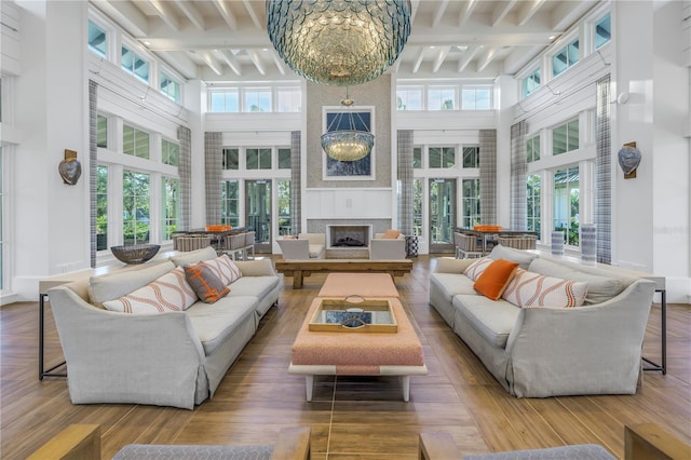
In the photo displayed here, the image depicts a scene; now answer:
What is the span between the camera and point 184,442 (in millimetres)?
1796

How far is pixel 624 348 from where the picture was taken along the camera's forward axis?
2229 millimetres

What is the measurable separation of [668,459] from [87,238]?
673 cm

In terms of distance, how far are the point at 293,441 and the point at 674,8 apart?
6.63m

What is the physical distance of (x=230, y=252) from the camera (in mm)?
7059

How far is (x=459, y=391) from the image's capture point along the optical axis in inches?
91.3

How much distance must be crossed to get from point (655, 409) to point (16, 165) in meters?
7.01

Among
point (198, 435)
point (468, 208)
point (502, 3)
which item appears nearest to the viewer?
point (198, 435)

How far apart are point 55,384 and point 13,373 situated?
0.49 m

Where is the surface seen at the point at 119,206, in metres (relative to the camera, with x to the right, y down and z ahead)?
(-4.42, -0.45, 6.81)

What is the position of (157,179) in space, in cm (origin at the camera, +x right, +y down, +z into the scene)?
(-433, -115, 802)

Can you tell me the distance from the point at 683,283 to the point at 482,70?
6740mm

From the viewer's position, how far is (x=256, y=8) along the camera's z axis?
247 inches

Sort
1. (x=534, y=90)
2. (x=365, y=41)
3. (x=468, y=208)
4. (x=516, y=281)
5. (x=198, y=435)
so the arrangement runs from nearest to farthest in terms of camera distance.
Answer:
1. (x=198, y=435)
2. (x=365, y=41)
3. (x=516, y=281)
4. (x=534, y=90)
5. (x=468, y=208)

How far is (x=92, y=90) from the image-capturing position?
5.68m

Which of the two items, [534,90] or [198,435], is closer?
[198,435]

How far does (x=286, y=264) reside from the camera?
17.4 feet

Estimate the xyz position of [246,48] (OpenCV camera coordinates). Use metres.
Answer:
(-2.02, -3.73, 7.14)

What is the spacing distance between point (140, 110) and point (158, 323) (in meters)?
6.75

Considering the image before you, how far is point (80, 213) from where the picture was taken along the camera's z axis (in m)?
5.35

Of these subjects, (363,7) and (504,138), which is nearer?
(363,7)

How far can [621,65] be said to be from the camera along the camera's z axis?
517 centimetres

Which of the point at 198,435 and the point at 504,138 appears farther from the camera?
the point at 504,138
